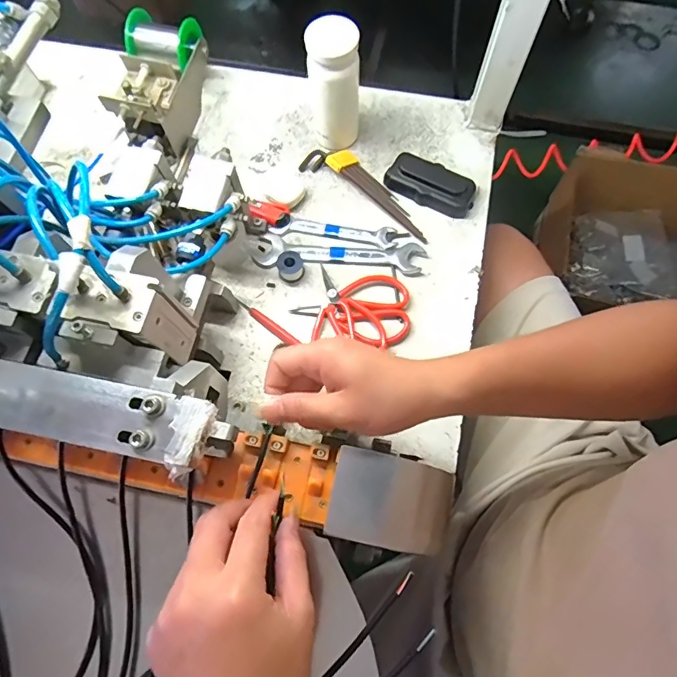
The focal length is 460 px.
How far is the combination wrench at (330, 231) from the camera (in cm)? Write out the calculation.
Edge pixels: (275, 225), (398, 239)
Real size parallel to the image plane ≈ 14.9 cm
Size in pixels = √((398 - 275)² + (239 - 225)²) = 124 px
Distance = focal length · real size / size in pixels = 460 · 14.9 / 124 = 55.3 cm
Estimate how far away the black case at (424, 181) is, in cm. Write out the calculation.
Edge pixels: (391, 165), (473, 206)
Real size parallel to the image plane ≈ 11.1 cm
Size in pixels = √((473 - 391)² + (206 - 165)²) = 92 px
Distance = focal length · real size / size in pixels = 460 · 11.1 / 92 = 55.5 cm
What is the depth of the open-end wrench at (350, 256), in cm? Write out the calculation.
Edge pixels: (250, 248), (427, 258)
Real size parallel to the image plane ≈ 20.8 cm
Size in pixels = √((427 - 250)² + (258 - 248)²) = 177 px
Distance = focal length · real size / size in pixels = 460 · 20.8 / 177 = 54.1 cm
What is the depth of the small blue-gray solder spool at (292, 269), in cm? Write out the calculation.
Edge pixels: (290, 251), (290, 284)
Real size parallel to the image plane ≈ 3.8 cm
Size in pixels = 284 - 251 = 33 px
Distance = focal length · real size / size in pixels = 460 · 3.8 / 33 = 53.0 cm
